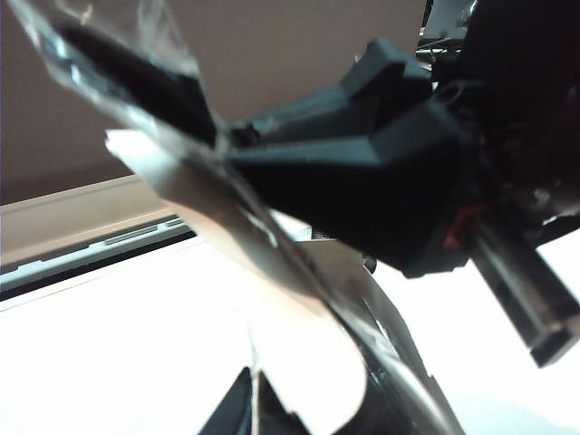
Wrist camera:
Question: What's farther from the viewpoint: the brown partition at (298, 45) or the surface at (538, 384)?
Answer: the brown partition at (298, 45)

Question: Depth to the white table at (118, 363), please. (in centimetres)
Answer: roughly 36.4 centimetres

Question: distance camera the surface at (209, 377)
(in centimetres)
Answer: roughly 35.6 centimetres

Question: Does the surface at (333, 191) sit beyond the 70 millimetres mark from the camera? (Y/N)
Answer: Y

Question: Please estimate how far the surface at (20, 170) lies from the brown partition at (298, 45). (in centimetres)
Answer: roughly 41.0 centimetres

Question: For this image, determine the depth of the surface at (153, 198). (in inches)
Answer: roughly 22.1 inches

